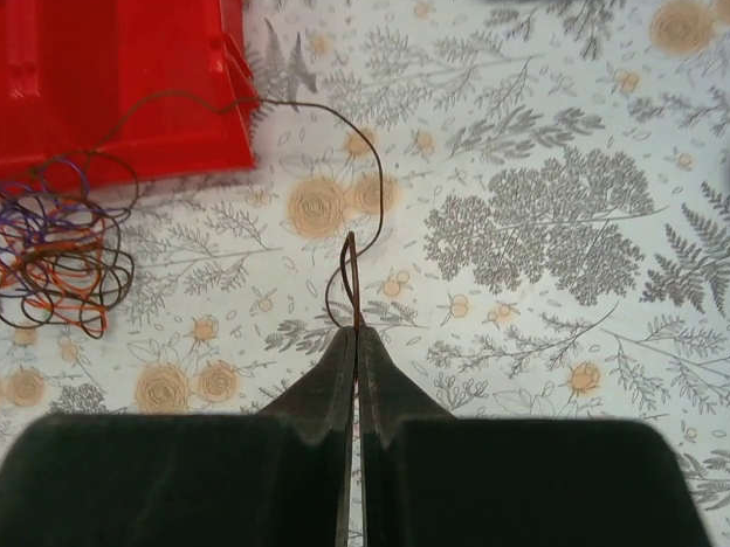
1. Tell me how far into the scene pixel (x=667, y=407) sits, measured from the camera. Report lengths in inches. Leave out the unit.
11.5
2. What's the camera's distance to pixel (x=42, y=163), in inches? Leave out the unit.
11.7
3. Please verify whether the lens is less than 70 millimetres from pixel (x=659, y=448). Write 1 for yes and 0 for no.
1
